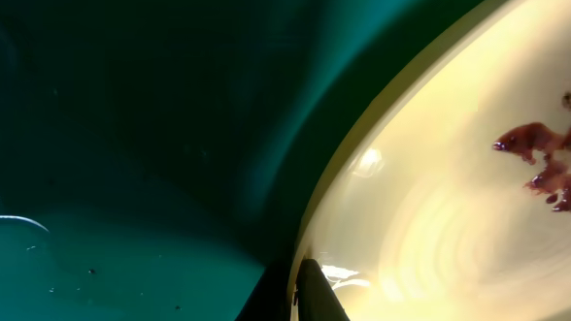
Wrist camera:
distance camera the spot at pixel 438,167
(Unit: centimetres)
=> Estimated at 8.8 cm.
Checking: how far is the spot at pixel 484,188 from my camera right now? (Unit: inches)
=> The camera is 3.7 in from the spot at pixel 484,188.
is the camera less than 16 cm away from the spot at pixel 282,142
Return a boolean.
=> True
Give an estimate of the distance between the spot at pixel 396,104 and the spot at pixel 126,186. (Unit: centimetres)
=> About 6.8 cm, straight-line.
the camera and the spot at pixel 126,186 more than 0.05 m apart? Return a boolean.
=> True
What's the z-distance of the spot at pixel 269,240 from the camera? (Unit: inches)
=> About 3.6 in from the camera.
